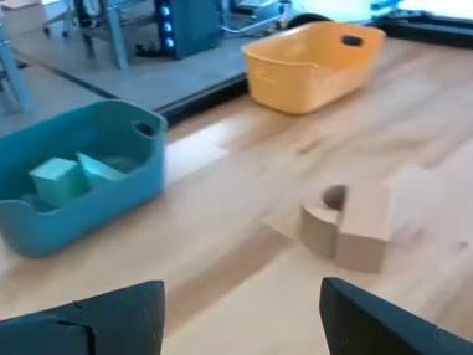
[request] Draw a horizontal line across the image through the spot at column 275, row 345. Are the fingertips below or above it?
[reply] above
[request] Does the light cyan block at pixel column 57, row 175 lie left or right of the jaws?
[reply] left
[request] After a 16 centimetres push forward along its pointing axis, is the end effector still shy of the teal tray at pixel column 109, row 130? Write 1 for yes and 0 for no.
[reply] 1
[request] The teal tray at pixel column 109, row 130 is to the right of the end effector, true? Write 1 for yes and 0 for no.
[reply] 0
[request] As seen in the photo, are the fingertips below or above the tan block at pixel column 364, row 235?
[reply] below
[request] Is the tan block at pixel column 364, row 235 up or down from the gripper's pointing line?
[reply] down
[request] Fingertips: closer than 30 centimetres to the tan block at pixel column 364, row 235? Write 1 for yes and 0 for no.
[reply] 1
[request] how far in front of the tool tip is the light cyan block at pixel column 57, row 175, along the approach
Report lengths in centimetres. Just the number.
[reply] 23.0
